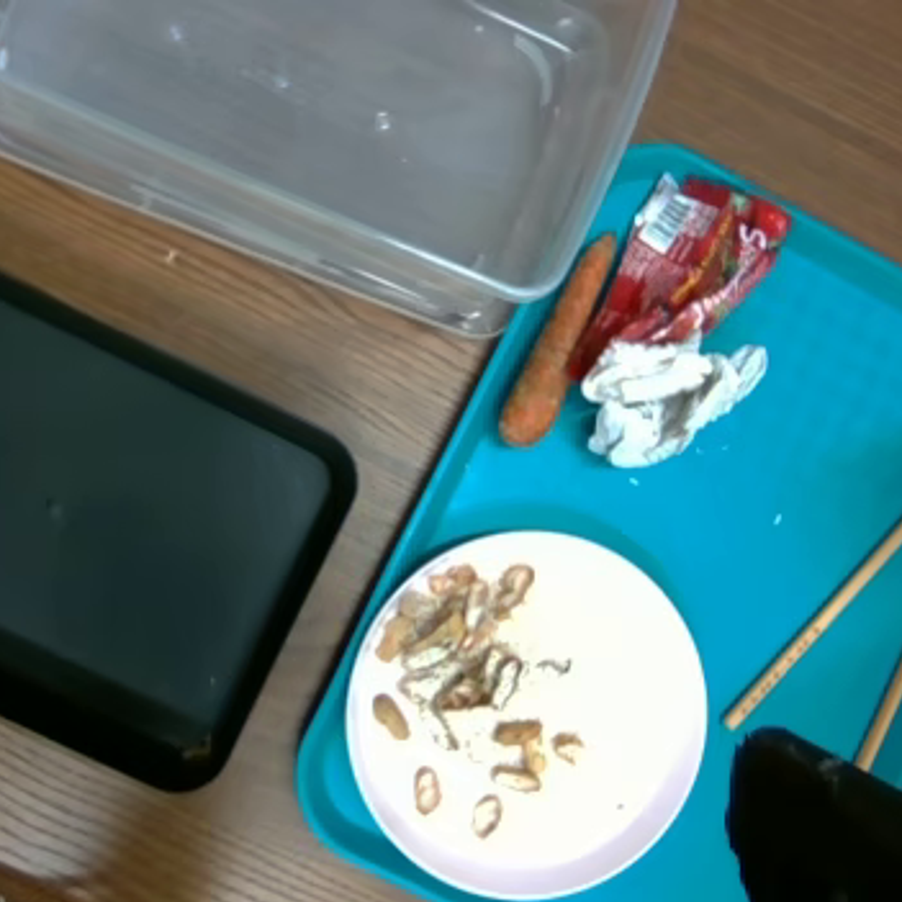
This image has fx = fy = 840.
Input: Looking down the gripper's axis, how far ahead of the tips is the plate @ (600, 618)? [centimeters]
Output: about 28.5 centimeters
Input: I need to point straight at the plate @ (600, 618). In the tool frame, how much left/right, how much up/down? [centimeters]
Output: right: 13.8 centimeters, down: 19.1 centimeters
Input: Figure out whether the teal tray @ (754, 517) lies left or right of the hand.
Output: right
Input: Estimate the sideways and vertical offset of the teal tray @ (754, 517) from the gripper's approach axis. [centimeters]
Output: right: 22.8 centimeters, down: 15.4 centimeters
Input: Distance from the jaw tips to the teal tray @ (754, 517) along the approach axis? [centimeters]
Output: about 32.5 centimeters
